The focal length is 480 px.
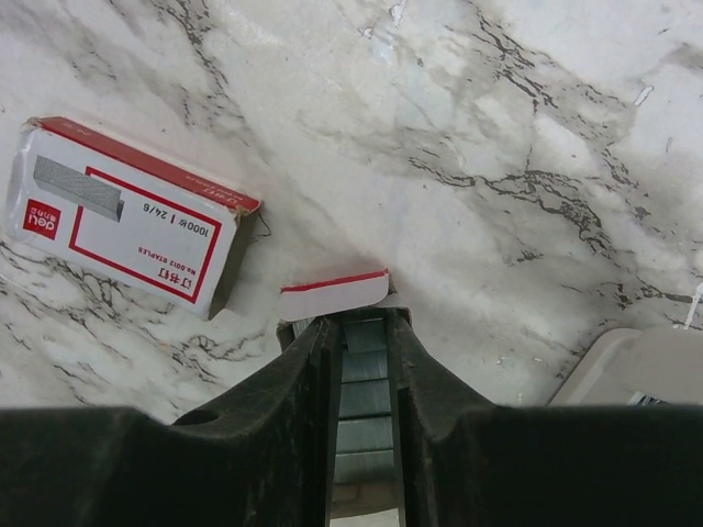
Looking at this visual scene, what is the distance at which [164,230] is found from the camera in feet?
0.470

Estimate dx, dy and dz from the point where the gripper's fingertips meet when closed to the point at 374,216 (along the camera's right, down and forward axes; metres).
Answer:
(0.004, -0.034, 0.002)

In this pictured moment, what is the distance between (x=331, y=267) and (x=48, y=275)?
3.91 inches

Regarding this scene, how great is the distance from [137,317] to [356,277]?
81 millimetres

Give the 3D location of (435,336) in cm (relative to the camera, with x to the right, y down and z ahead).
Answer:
(2.8, 2.5, 15.9)

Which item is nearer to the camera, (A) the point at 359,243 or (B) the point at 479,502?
(B) the point at 479,502

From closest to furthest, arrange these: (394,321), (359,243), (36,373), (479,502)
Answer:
(479,502)
(394,321)
(359,243)
(36,373)

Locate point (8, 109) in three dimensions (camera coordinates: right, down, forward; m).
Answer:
(-0.109, -0.049, 0.156)

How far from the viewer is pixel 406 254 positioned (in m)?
0.153

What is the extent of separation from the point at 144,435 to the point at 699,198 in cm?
16.2

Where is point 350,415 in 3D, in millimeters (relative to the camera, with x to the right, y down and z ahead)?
(0, 51, 160)

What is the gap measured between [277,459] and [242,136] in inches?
4.42

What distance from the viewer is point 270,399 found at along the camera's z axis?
83mm

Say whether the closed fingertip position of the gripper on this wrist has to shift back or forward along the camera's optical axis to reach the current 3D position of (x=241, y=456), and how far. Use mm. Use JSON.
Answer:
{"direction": "back", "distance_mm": 102}

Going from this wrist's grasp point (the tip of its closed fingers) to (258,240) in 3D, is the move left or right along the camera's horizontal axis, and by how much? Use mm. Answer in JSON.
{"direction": "left", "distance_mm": 34}

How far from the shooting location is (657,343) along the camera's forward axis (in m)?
0.124

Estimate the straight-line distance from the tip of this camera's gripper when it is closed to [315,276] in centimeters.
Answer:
2.4

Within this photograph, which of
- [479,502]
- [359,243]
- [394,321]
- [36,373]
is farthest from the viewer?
[36,373]

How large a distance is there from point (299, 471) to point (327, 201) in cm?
9.3

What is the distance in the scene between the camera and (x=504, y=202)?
0.145 m

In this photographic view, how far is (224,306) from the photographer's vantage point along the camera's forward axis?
166 millimetres

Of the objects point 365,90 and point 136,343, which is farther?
point 136,343

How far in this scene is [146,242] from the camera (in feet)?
0.476

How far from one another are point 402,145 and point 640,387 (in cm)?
9.5

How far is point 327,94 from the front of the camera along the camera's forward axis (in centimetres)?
14.3

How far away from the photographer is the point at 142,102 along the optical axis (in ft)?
0.494
